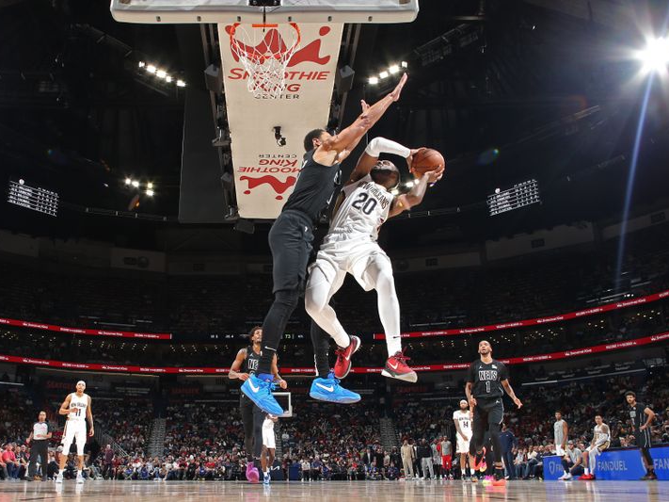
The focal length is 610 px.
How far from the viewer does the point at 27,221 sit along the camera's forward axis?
28.5 metres

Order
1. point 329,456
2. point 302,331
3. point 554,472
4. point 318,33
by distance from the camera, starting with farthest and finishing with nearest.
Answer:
1. point 302,331
2. point 329,456
3. point 554,472
4. point 318,33

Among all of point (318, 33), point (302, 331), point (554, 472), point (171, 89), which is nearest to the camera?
point (318, 33)

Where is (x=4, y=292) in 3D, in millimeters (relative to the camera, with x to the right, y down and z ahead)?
(-15671, 1965, 29105)

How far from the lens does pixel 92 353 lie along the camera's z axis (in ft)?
101

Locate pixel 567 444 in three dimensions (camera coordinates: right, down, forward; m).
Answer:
(6.73, 5.56, 17.68)

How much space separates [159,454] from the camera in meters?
27.2

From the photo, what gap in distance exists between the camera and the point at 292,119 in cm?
777

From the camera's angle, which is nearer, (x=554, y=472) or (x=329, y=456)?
(x=554, y=472)

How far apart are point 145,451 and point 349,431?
363 inches

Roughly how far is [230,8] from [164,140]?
20.9 meters

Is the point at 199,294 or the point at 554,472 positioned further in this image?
the point at 199,294

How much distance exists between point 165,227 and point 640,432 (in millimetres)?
27466

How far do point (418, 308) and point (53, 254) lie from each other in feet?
63.5

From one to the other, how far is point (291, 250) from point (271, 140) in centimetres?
423

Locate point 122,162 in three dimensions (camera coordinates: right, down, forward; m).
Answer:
(-9.17, -3.83, 26.55)

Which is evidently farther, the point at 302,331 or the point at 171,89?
the point at 302,331

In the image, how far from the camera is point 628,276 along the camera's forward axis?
28.2 m

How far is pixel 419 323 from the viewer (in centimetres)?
3222

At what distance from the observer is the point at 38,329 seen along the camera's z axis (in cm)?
2889

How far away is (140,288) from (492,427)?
28.2 meters

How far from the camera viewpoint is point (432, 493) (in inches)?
189

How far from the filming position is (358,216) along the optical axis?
15.6 ft
